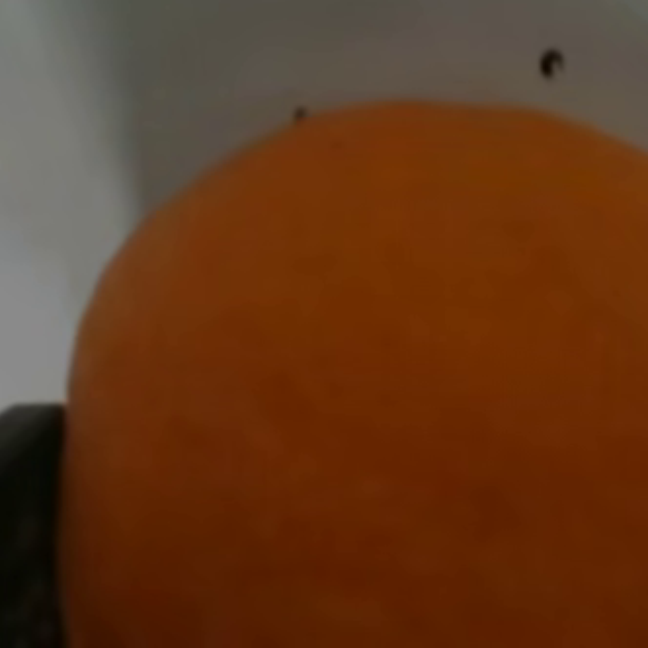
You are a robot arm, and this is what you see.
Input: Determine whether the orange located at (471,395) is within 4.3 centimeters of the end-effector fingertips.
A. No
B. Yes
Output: B
